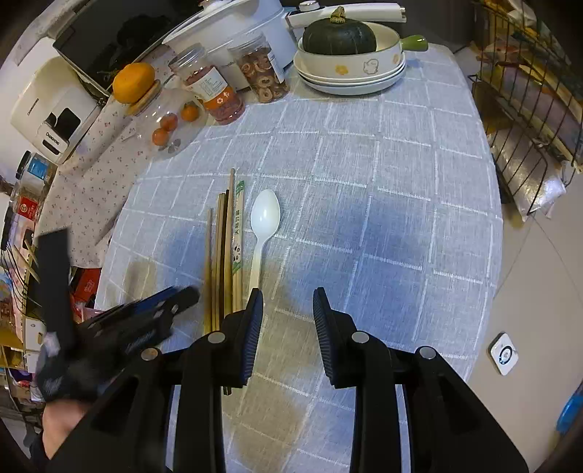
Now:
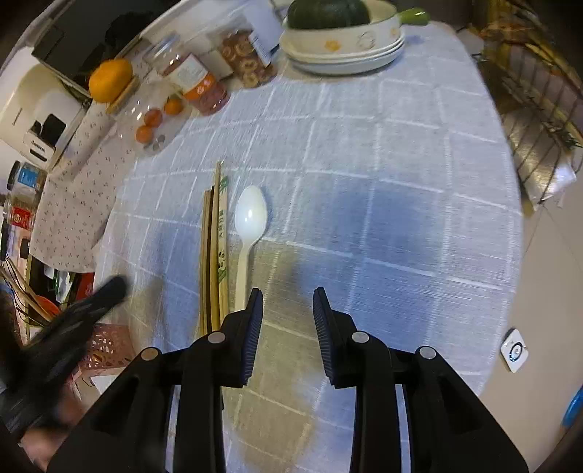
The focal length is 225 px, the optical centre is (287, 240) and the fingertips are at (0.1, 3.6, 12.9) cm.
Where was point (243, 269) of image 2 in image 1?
[257, 262]
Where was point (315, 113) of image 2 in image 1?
[323, 129]
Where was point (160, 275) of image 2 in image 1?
[174, 268]
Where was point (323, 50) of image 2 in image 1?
[333, 73]
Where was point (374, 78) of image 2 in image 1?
[376, 100]
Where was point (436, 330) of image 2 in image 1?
[424, 316]
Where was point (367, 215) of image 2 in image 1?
[365, 218]
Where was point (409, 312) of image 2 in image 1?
[400, 300]
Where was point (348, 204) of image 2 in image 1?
[349, 209]
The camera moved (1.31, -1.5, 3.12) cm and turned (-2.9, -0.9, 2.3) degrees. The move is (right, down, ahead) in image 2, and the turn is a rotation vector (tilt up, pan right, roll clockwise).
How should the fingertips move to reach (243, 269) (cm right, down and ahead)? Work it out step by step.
In image 1: (257, 262)
Lens distortion: small
Without the rotation = (257, 262) rotated by (2.9, 0.9, -2.3) degrees = (261, 252)
Shift in x = 261 - 243 = 18 px
Pixels from centre = 261 - 287 = -26 px
Depth = (focal length * move right - pixels from centre * move ahead) / shift = (225 * 1.31 - (-26) * 3.12) / 18 = (294.75 - (-81.12)) / 18 = 375.87 / 18 = 20.9 cm
Right of the camera ≈ -4.2 cm
Down from the camera ≈ 2.8 cm
From the fingertips = (right, down, depth) - fingertips = (-4.2, 2.8, 20.9) - (0.1, 3.6, 12.9) = (-4.3, -0.8, 8.0) cm
Would closing now pinch that exact spot? no
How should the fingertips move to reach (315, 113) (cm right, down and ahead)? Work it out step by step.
In image 1: (323, 129)
Lens distortion: too large to triangulate
Depth by eye ≈ 22.1 cm
Right of the camera ≈ 3.2 cm
Down from the camera ≈ -14.3 cm
From the fingertips = (right, down, depth) - fingertips = (3.2, -14.3, 22.1) - (0.1, 3.6, 12.9) = (3.1, -17.9, 9.2) cm
Would closing now pinch that exact spot? no
